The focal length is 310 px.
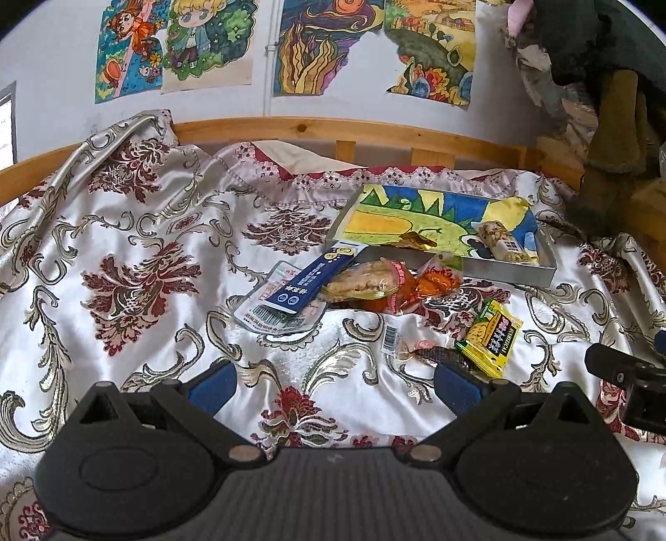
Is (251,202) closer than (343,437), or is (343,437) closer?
(343,437)

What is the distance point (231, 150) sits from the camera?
21.54 inches

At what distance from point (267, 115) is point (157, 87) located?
331mm

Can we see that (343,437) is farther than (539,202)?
No

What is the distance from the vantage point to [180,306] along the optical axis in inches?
10.54

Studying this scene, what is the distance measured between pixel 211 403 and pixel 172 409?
34 mm

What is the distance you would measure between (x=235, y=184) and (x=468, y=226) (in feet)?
1.503

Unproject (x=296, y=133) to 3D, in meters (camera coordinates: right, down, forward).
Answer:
(-0.091, -0.363, 0.652)

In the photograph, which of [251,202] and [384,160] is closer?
[251,202]

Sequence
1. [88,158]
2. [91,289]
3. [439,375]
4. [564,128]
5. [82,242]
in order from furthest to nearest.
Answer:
1. [564,128]
2. [88,158]
3. [82,242]
4. [91,289]
5. [439,375]

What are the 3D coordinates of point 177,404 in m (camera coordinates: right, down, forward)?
(-0.045, 0.033, 0.075)

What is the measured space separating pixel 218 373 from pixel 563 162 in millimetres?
856

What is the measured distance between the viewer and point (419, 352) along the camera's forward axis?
28.4 centimetres

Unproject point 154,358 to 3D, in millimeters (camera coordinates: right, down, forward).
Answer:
(-147, 56, 216)

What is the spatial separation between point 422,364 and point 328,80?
0.700m

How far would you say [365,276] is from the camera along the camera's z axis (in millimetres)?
349

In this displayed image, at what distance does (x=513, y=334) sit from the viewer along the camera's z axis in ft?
0.982

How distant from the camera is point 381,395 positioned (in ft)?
0.809

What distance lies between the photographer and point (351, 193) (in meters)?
0.631

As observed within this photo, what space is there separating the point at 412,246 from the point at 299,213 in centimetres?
26.8

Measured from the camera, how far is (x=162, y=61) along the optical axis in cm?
54.9

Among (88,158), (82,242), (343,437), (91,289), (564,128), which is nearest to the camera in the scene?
(343,437)

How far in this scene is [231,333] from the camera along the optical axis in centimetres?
29.5
